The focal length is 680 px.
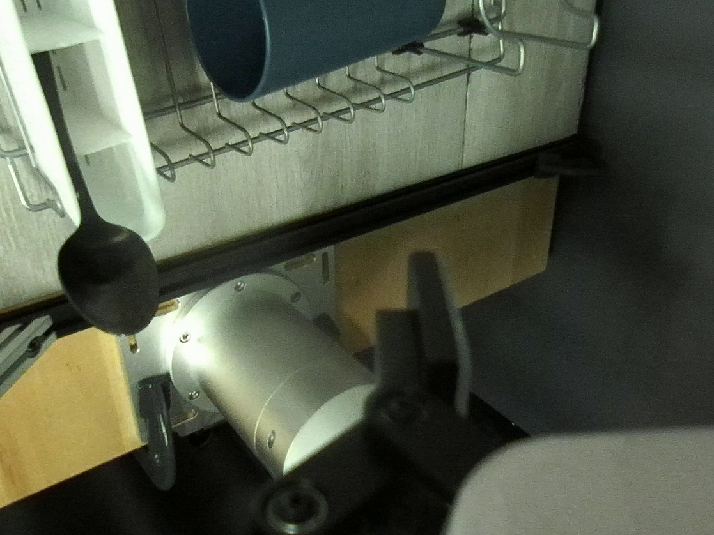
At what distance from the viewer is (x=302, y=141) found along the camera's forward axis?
1.710ft

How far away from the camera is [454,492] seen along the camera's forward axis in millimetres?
88

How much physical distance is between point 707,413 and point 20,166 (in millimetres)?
665

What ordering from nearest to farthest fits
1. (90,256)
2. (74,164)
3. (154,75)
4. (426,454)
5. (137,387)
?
(426,454)
(90,256)
(74,164)
(154,75)
(137,387)

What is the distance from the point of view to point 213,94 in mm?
457

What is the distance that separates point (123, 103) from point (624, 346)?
0.613 meters

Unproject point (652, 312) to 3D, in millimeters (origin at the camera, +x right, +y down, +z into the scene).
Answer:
(310, 47, 726)

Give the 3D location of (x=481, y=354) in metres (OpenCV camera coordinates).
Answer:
(0.170, 0.120, 0.952)

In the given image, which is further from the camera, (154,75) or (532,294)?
(532,294)

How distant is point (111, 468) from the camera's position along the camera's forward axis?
86.4cm

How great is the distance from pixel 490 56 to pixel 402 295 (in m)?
0.227

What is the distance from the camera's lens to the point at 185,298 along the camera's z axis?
1.704 ft

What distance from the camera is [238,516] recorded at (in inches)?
32.05

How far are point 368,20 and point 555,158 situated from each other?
1.068 ft

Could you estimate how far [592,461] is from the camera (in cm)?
8.0

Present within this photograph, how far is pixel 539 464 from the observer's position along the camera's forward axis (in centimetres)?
8.1

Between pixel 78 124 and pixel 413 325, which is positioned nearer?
pixel 413 325

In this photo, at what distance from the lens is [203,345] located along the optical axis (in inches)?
20.91

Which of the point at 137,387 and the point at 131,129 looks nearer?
the point at 131,129

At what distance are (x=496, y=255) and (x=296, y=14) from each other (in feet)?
1.326

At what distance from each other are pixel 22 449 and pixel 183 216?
7.95 inches

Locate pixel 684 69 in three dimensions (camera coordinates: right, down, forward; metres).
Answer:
(0.300, -0.182, 0.635)

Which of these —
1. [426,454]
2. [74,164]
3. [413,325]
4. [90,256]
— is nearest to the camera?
[426,454]
